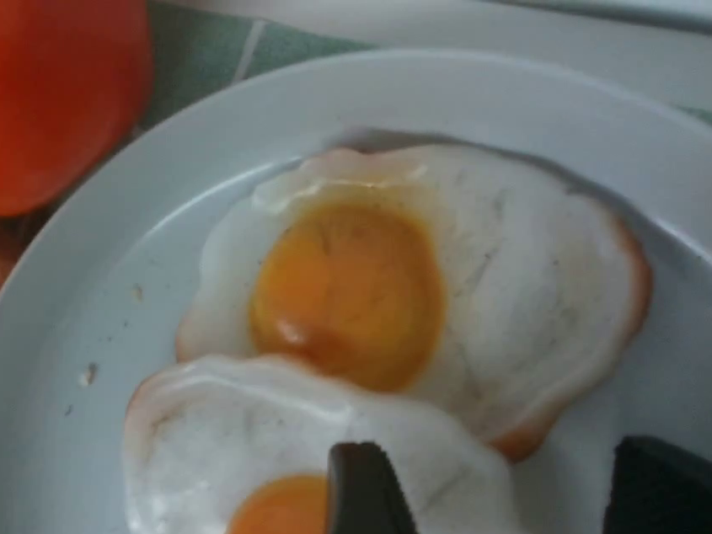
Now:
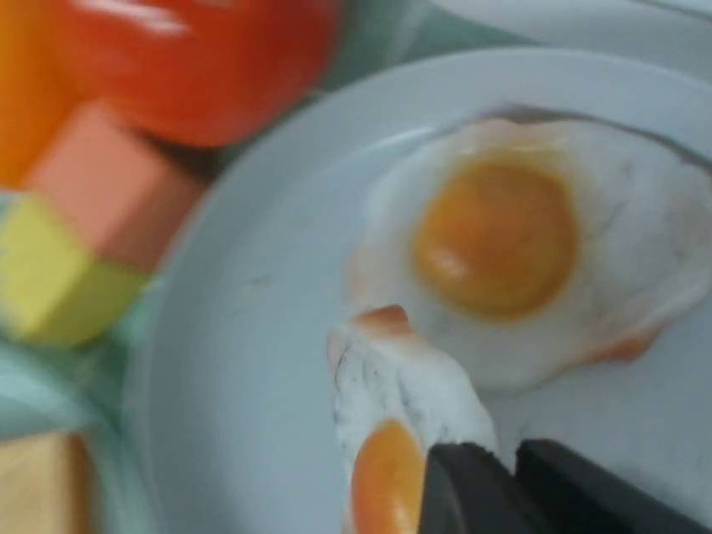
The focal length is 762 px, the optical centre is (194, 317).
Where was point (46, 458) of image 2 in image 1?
out of view
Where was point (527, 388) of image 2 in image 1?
hidden
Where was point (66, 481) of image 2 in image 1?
out of view
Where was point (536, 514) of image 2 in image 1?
on the gripper
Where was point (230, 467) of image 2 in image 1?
out of view
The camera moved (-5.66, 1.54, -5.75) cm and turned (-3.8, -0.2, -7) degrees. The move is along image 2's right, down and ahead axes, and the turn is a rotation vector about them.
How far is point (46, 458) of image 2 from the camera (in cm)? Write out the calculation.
In image 1: out of view, so can't triangulate
Depth by eye ≈ 26.8 cm
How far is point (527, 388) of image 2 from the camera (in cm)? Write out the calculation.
In image 1: hidden, so can't triangulate
Depth by eye ≈ 20.7 cm
